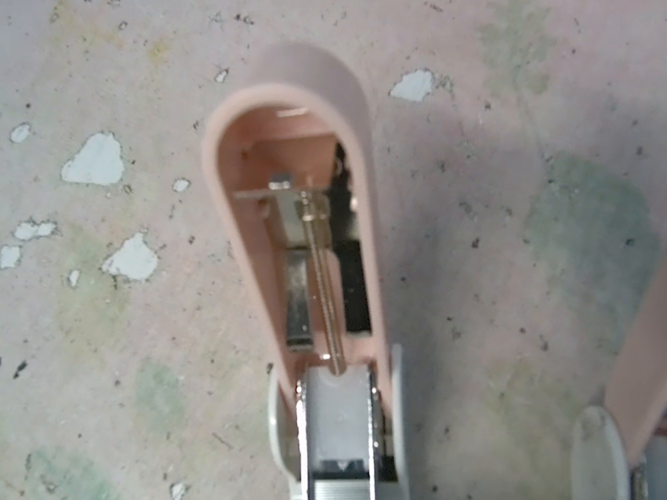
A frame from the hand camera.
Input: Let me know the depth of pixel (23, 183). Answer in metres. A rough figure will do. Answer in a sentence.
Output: The distance between the lens and pixel (23, 183) is 0.16 metres.
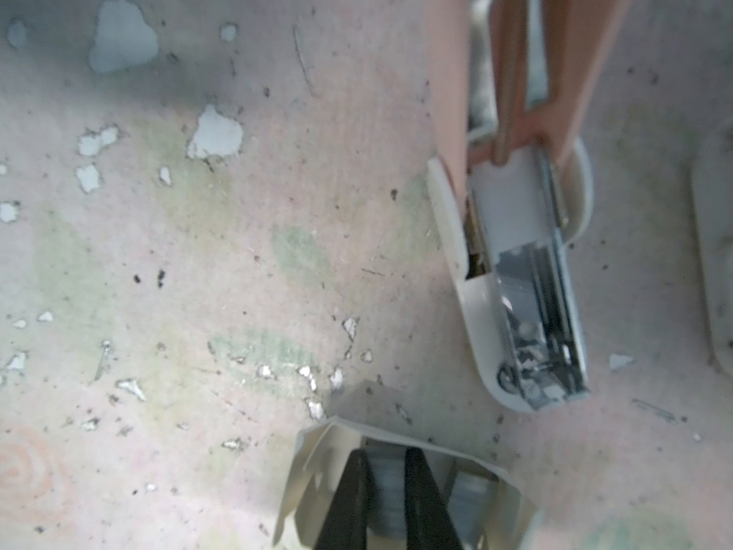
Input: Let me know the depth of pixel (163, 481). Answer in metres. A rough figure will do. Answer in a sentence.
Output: The distance between the lens and pixel (163, 481) is 0.11 metres.
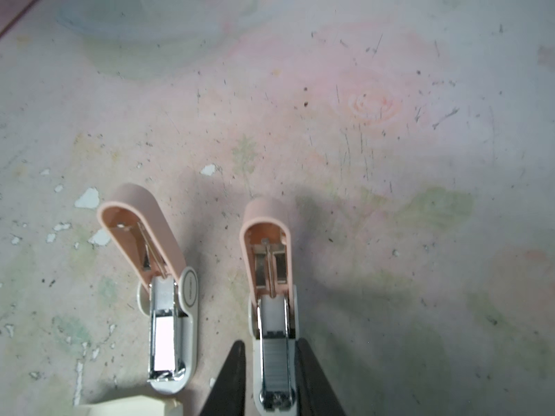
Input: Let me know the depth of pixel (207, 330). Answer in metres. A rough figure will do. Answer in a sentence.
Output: The distance between the lens and pixel (207, 330) is 0.15 metres.
